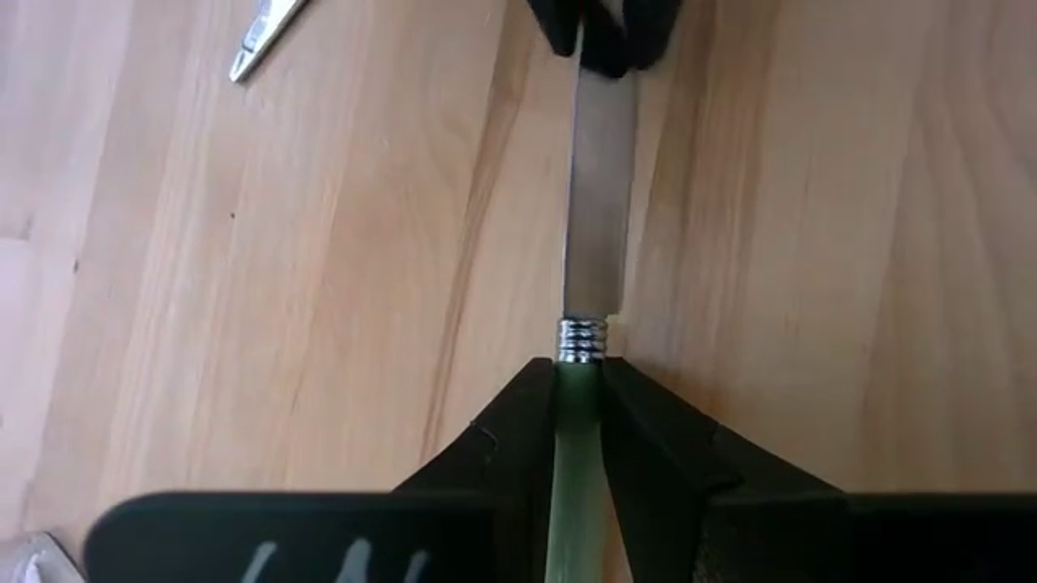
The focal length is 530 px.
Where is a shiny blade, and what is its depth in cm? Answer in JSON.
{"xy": [606, 97], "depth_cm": 11.1}
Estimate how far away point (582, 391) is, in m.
0.102
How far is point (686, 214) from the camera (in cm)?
10.7
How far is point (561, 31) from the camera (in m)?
0.111
